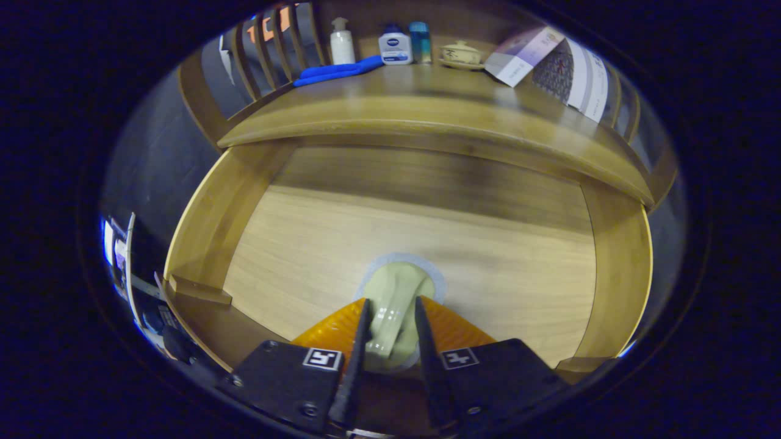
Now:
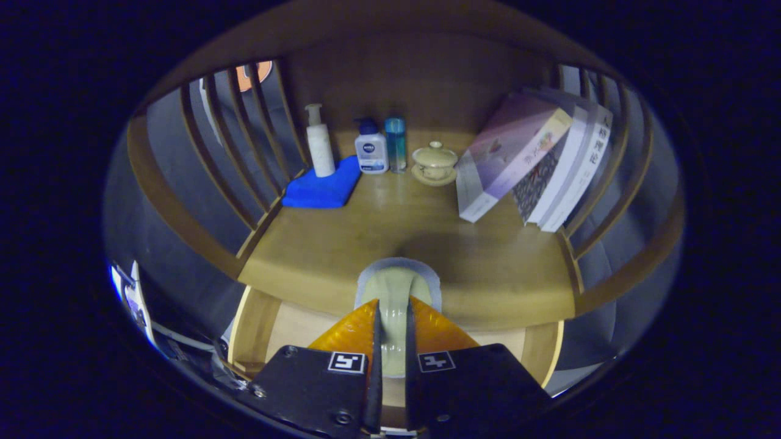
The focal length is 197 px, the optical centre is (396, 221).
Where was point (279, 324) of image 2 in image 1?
[255, 221]
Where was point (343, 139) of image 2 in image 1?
[365, 43]
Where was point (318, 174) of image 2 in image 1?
[337, 63]
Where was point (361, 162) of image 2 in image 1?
[384, 54]
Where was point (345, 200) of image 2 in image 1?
[362, 72]
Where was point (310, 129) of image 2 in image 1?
[334, 34]
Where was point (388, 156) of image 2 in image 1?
[412, 50]
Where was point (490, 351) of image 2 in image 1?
on the gripper
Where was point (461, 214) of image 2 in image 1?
[497, 76]
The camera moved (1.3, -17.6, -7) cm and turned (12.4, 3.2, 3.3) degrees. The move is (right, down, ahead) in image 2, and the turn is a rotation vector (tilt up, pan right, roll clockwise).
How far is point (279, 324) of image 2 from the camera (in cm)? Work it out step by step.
In image 1: (255, 221)
Lens distortion: too large to triangulate
Depth ≈ 28.7 cm
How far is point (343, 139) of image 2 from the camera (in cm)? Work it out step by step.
In image 1: (365, 43)
Lens distortion: too large to triangulate
Depth ≈ 38.4 cm
